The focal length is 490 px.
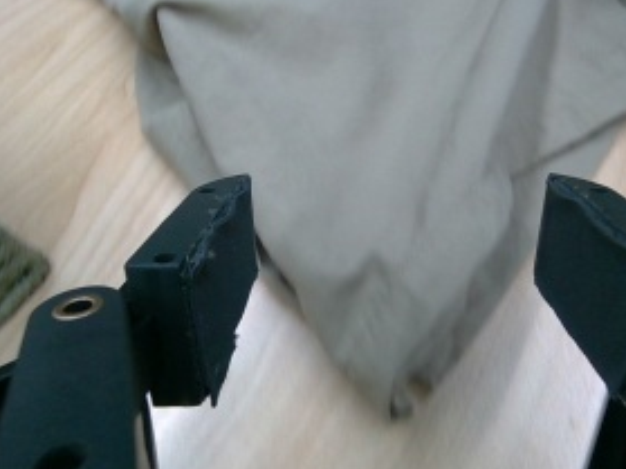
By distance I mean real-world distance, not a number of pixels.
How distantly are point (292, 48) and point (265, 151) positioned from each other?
0.074m

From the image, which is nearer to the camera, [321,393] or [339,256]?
[321,393]

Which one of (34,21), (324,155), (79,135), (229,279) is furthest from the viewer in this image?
(34,21)

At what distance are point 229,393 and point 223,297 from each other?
110 mm

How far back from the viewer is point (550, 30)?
0.258 meters

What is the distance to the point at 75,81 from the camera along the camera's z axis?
0.302m

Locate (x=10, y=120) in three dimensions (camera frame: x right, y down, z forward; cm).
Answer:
(-17.0, -6.5, 29.2)

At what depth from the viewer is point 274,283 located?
0.685 ft

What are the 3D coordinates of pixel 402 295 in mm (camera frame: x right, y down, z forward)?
(37, 24, 195)

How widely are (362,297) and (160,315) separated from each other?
0.129m

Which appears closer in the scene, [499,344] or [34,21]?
[499,344]

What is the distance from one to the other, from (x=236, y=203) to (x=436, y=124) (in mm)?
167

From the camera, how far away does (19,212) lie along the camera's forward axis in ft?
0.831

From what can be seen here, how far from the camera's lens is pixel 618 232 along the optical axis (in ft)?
0.252

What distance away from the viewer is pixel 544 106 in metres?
0.235

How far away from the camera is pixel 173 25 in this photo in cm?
28.4

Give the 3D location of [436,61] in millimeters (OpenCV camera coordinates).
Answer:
(68, -95, 259)

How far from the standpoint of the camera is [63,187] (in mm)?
257

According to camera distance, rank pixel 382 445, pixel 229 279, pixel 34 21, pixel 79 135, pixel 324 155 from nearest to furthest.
pixel 229 279 → pixel 382 445 → pixel 324 155 → pixel 79 135 → pixel 34 21

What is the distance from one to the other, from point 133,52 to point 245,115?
0.355ft

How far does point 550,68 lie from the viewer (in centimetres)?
24.7

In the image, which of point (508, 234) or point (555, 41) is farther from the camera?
point (555, 41)

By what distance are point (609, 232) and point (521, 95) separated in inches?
7.26
